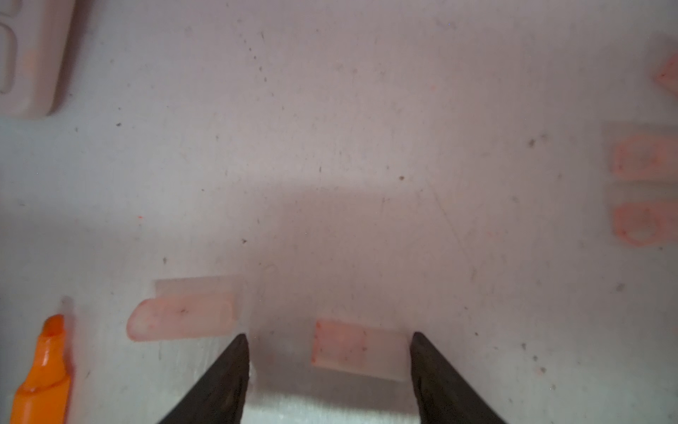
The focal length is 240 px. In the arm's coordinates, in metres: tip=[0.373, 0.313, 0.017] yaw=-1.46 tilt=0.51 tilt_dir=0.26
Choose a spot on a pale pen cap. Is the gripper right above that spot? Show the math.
Pale pen cap: at (358, 350)
Going straight down, the gripper lands at: (323, 339)
Offset right in the image ≈ 0.015 m
Offset up in the image ≈ -0.005 m
Image right, in the arm's axes = (cos(yaw), sin(yaw)) = (cos(-1.46), sin(-1.46)) = (0.111, -0.994)
Image up, in the arm's axes = (-sin(yaw), cos(yaw)) = (0.994, 0.111)
Move = offset right · image right + offset up · image up = 0.015 · (0.111, -0.994) + (-0.005) · (0.994, 0.111) = (-0.003, -0.015) m
Target = tip + move = (0.373, 0.313) + (-0.003, -0.015) = (0.370, 0.298) m
Length of the move = √((-0.003)² + (-0.015)²) = 0.015 m
Lined up (within 0.02 m)? 0.015 < 0.02, so yes
